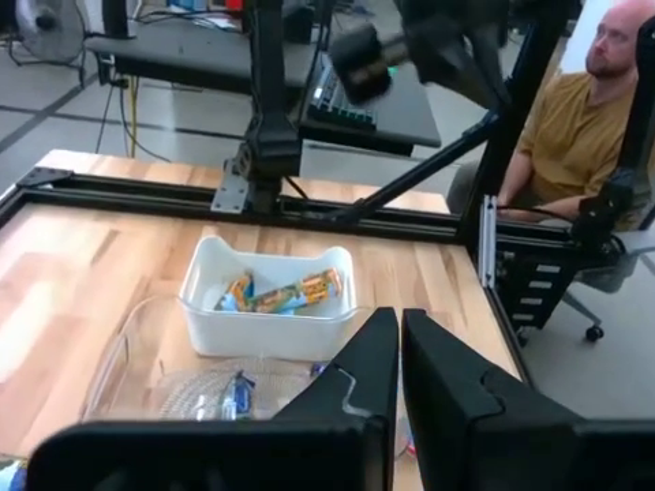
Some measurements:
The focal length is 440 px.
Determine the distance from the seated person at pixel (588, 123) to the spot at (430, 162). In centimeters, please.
105.8 cm
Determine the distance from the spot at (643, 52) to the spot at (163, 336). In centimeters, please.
83.7 cm
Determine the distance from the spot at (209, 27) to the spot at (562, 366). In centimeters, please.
167.8 cm
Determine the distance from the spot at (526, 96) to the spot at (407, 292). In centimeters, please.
33.2 cm
